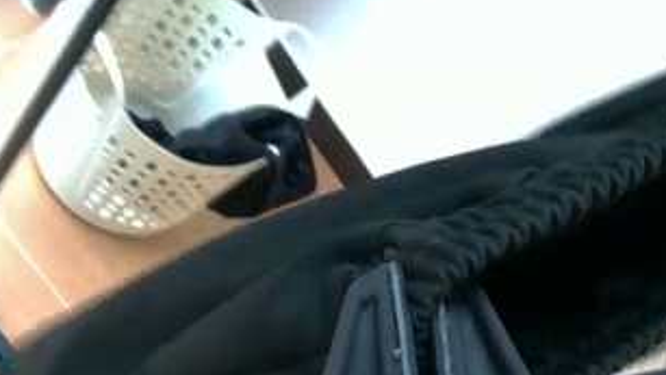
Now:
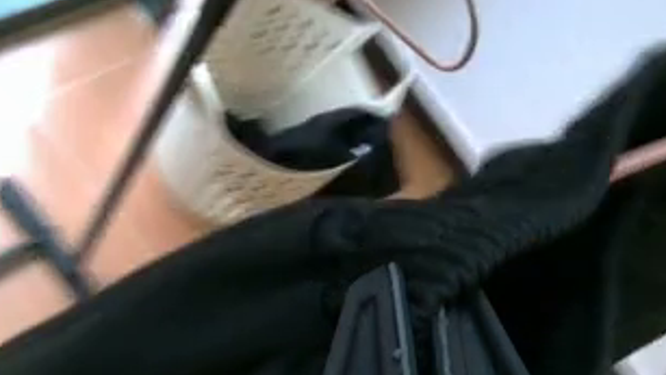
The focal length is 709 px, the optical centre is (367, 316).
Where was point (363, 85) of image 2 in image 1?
[273, 85]
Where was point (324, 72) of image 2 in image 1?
[230, 70]
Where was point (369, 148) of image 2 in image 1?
[279, 148]
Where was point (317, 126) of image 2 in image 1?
[225, 124]
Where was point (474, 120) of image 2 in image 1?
[378, 135]
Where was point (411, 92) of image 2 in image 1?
[314, 104]
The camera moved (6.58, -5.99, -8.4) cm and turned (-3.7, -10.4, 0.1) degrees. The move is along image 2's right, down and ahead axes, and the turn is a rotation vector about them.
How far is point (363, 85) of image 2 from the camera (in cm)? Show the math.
Same point in image 1: (273, 85)
Lens distortion: small
With the camera's turn undone = (273, 85) rotated by (3.7, 10.4, -0.1) degrees = (401, 35)
Parallax in y = 35 - 85 = -50 px
Pixels from centre = 35 - 316 = -281 px
Depth = (focal length * move down - pixels from centre * move ahead) / parallax = (709 * (-5.99) - (-281) * (-8.4)) / (-50) = (-4246.91 - 2360.4) / (-50) = -6607.31 / (-50) = 132.1 cm
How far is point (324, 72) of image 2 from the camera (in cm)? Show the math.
Same point in image 1: (230, 70)
Lens distortion: small
With the camera's turn undone = (230, 70) rotated by (3.7, 10.4, -0.1) degrees = (358, 23)
Parallax in y = 23 - 72 = -49 px
Pixels from centre = 23 - 316 = -293 px
Depth = (focal length * move down - pixels from centre * move ahead) / parallax = (709 * (-5.99) - (-293) * (-8.4)) / (-49) = (-4246.91 - 2461.2) / (-49) = -6708.11 / (-49) = 136.9 cm
